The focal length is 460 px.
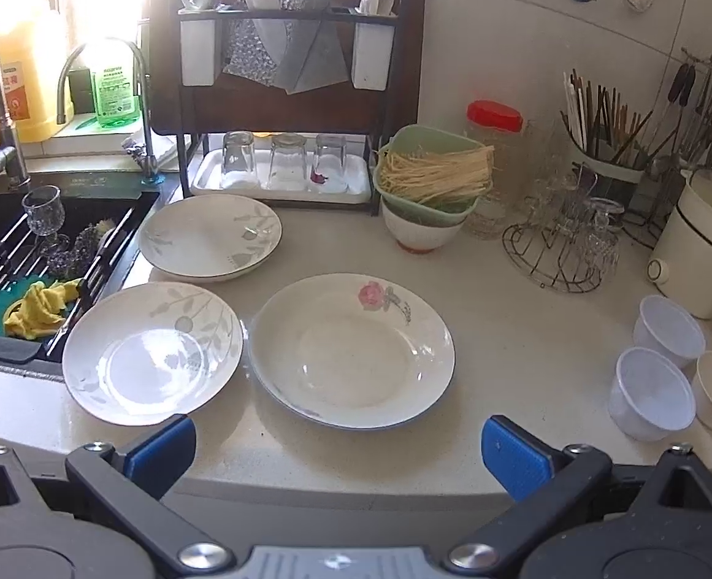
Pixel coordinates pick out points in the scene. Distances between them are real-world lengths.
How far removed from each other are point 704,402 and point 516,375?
0.859ft

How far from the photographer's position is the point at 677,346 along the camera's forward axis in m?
0.54

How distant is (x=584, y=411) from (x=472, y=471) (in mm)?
166

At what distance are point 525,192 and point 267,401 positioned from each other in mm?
471

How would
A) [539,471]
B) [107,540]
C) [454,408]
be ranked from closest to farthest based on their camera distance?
[107,540]
[539,471]
[454,408]

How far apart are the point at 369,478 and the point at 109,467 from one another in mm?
328

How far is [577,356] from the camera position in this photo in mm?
521

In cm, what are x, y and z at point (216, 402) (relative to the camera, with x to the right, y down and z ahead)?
(-13.3, 10.6, 41.5)

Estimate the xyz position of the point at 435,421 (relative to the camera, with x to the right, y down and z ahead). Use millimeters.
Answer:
(78, 127, 429)

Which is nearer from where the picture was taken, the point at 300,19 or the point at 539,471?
the point at 539,471

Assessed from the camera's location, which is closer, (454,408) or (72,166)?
(454,408)

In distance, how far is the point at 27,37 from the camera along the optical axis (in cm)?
58.1

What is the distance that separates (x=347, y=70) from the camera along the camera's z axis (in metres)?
0.57

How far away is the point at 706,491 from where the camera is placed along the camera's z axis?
0.220 ft

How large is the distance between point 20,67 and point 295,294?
70.8 centimetres

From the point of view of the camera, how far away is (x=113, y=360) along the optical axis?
429mm

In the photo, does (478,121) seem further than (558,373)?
Yes

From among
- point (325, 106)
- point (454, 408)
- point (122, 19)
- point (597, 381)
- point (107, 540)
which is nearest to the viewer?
point (107, 540)

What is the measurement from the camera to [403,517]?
389 mm

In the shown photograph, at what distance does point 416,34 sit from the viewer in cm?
61.8

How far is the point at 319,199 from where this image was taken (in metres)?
0.68

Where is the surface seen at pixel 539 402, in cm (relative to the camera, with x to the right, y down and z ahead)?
(20.0, 12.0, 46.1)

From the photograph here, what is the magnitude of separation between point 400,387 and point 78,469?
0.39m
